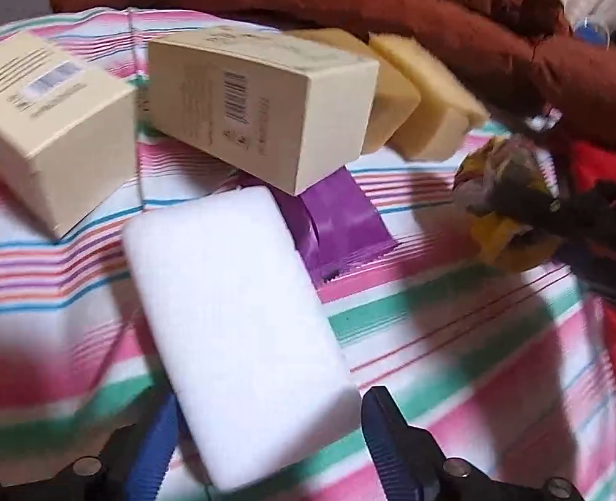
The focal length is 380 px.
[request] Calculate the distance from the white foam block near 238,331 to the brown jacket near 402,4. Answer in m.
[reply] ~0.298 m
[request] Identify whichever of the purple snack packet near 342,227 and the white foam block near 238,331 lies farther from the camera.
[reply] The purple snack packet
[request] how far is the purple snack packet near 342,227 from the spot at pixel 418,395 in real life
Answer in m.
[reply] ~0.081 m
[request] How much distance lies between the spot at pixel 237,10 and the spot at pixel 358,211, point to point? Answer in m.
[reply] ~0.237 m
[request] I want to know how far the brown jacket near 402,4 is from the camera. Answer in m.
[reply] ~0.264 m
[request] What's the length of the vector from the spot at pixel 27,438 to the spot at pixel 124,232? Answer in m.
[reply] ~0.085 m
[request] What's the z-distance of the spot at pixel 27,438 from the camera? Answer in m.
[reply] ~0.095 m
